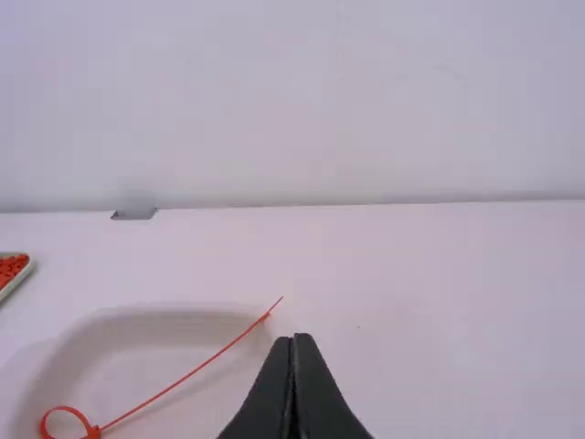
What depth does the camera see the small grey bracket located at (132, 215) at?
around 566 millimeters
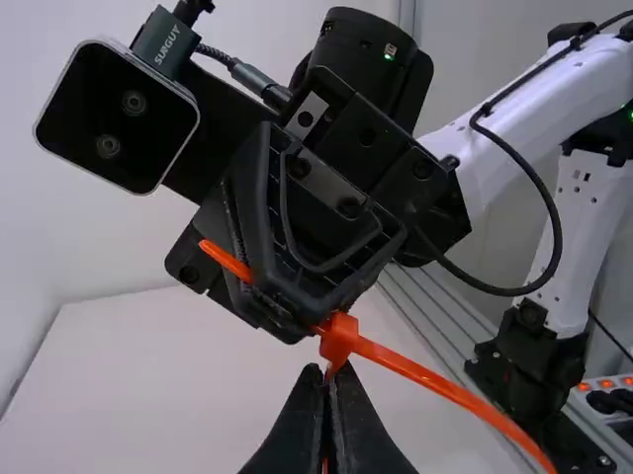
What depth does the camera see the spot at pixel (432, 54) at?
around 860 millimeters
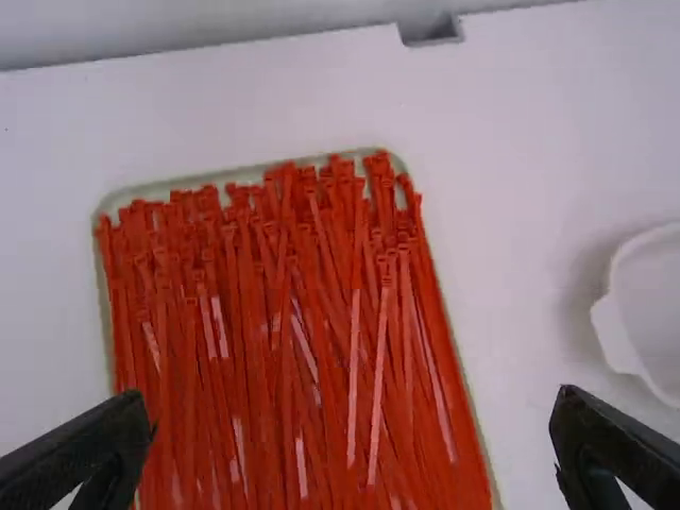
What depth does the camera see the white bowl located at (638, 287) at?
around 370 millimeters
